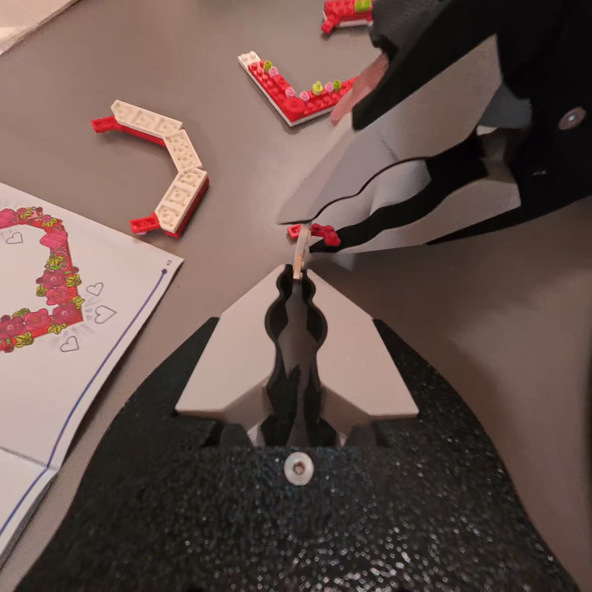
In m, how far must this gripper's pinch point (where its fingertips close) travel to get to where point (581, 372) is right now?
0.21

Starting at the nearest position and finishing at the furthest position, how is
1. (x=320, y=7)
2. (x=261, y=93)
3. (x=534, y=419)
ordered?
(x=534, y=419), (x=261, y=93), (x=320, y=7)

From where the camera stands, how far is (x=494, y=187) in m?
0.10

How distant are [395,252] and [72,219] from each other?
21.5 cm

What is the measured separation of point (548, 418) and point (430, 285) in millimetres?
109

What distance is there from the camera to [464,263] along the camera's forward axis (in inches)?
7.20

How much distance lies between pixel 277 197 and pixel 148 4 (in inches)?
8.58

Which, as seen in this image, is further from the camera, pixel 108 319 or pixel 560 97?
pixel 108 319

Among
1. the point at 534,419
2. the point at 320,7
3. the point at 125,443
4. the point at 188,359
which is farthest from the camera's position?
the point at 320,7

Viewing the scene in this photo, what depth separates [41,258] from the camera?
147 millimetres

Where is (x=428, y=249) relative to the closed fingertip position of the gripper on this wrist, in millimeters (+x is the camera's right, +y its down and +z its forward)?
(97, -19, 30)

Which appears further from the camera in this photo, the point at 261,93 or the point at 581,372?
the point at 261,93

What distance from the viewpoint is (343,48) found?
0.753ft

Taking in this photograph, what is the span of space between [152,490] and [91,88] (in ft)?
0.88

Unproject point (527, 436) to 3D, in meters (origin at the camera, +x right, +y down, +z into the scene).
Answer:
(0.144, 0.087, 0.154)

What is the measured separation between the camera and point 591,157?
0.09m

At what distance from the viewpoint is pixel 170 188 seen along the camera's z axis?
0.16 m

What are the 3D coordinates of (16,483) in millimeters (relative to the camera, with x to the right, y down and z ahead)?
(-132, 88, 117)

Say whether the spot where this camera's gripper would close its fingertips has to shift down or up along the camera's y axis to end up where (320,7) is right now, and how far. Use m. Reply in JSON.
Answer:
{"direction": "up", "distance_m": 0.264}

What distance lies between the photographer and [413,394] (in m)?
0.07

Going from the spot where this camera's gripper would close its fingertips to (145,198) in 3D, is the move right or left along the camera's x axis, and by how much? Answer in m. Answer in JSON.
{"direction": "left", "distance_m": 0.102}

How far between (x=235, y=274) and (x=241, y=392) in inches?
4.11

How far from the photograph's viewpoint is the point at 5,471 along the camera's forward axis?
118 mm

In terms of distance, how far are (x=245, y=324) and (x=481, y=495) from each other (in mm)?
76

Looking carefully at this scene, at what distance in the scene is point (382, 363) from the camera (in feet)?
0.25

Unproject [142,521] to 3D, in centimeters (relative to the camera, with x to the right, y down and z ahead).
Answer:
(-2.6, 3.9, 4.3)

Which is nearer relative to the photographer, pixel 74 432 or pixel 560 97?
pixel 560 97
